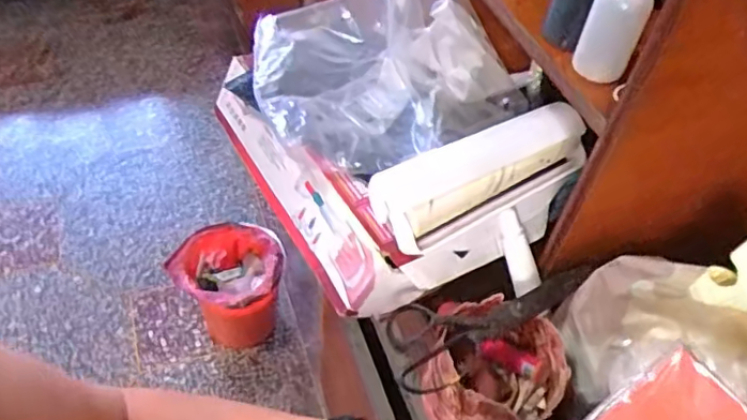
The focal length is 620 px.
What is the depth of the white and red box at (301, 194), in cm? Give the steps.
Edges: (220, 89), (406, 304)
True span across the line of sight ≈ 31.4 cm
Apparent span = sqrt((406 - 220)^2 + (304 - 89)^2) = 284 px
Depth = focal length * true span / apparent span = 620 * 31.4 / 284 = 68.5 cm
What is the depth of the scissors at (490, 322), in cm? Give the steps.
Edges: (387, 319), (591, 273)
True span across the line of sight ≈ 19.5 cm
Apparent span = sqrt((591 - 387)^2 + (319 - 273)^2) = 209 px
Depth = focal length * true span / apparent span = 620 * 19.5 / 209 = 57.8 cm
